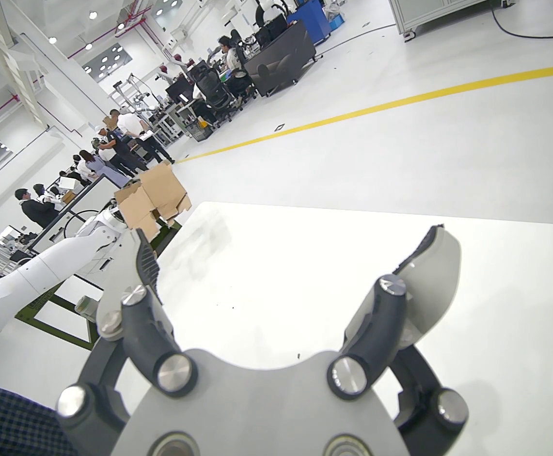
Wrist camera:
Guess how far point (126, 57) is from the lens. About 458.8 cm.
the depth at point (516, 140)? About 94.4 cm.
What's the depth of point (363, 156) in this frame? About 149.1 cm.
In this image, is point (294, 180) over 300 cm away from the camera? No.
